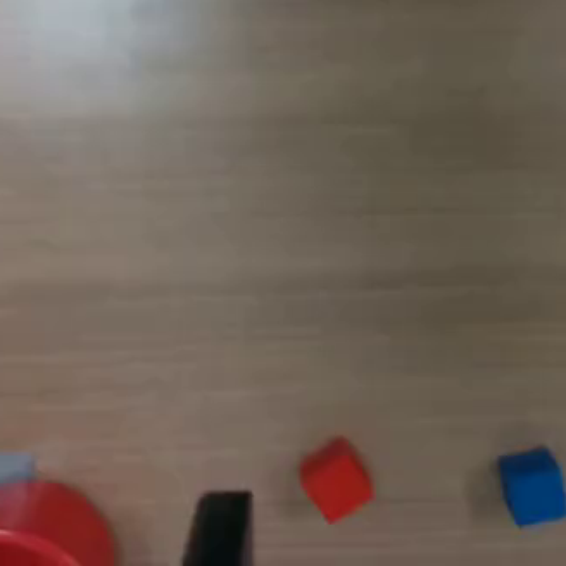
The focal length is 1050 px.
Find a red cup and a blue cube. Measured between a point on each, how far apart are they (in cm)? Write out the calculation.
Red cup: at (33, 521), depth ≈ 45.6 cm
Blue cube: at (532, 478), depth ≈ 50.0 cm
Offset across the image ≈ 22.2 cm
Depth offset = 50.0 - 45.6 = 4.4 cm
Total distance = √(offset across the image² + depth offset²) = √(22.2² + 4.4²) = 22.6 cm
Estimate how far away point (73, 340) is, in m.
0.507
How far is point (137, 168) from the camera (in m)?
0.501
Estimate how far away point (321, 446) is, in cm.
51.9
